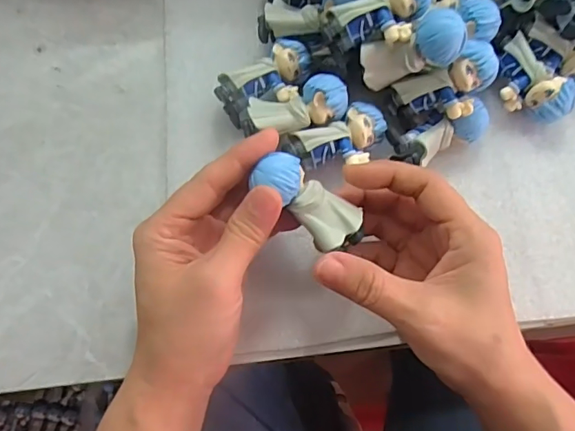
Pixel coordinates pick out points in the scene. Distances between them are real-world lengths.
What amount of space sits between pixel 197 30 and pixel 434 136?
0.555ft

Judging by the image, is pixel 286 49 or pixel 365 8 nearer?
pixel 365 8

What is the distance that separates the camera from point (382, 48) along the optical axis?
0.276m

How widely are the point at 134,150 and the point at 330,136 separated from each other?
0.123m

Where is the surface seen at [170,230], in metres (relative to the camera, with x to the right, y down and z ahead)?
(-0.054, 0.007, 0.231)

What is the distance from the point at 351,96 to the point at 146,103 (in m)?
0.130

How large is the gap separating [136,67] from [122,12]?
46 mm

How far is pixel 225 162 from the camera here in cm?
23.4

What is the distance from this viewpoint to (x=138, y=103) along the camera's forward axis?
0.319m

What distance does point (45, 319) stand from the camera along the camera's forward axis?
27.6 centimetres

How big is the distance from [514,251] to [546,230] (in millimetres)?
25

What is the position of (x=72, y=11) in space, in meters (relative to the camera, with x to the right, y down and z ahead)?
(-0.149, -0.142, 0.345)

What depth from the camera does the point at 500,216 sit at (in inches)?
11.62

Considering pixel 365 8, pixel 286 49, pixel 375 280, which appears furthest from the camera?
pixel 286 49

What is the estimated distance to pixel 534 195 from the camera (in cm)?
30.0

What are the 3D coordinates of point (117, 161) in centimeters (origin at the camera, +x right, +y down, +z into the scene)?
(-10.5, -3.3, 30.8)

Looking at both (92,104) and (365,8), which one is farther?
(92,104)

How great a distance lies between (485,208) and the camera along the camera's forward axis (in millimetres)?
297

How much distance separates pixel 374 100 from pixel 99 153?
0.171 m

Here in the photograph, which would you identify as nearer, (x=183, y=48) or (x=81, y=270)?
(x=81, y=270)

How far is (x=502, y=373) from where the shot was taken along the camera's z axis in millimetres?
222

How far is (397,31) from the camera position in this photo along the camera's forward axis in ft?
0.870

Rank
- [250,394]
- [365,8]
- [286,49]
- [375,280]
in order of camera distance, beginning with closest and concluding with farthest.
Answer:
[375,280], [365,8], [286,49], [250,394]
